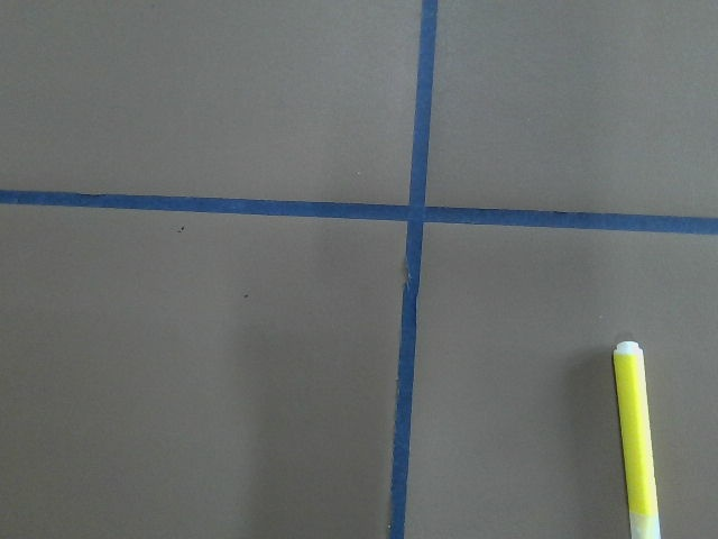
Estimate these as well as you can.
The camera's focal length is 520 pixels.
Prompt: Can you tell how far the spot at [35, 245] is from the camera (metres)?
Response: 0.373

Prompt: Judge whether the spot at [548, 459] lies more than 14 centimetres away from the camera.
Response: yes

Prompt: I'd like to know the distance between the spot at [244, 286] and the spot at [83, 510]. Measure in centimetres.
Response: 19.0

